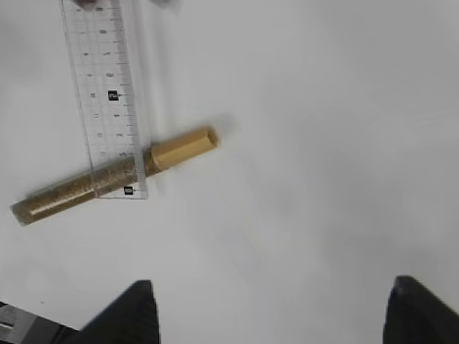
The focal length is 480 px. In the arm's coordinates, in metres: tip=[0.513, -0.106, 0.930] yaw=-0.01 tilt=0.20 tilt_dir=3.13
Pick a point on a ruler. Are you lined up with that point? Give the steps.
Ruler: at (99, 29)
Going straight down, the gripper lands at: (317, 130)
Offset right in the picture: about -0.104 m
Offset up in the picture: about 0.048 m
Picture right, in the arm's axes = (cos(yaw), sin(yaw)) = (cos(-0.01), sin(-0.01)) = (1.000, -0.010)
Picture up, in the arm's axes = (-sin(yaw), cos(yaw)) = (0.010, 1.000)
Move = offset right * picture right + offset up * picture up = -0.104 * (1.000, -0.010) + 0.048 * (0.010, 1.000) = (-0.104, 0.049) m
Target = tip + move = (0.513, -0.106) + (-0.104, 0.049) = (0.409, -0.057) m
Distance to move = sqrt((-0.104)^2 + 0.049^2) = 0.115 m
Lined up (within 0.02 m)? 0.115 >= 0.02, so no
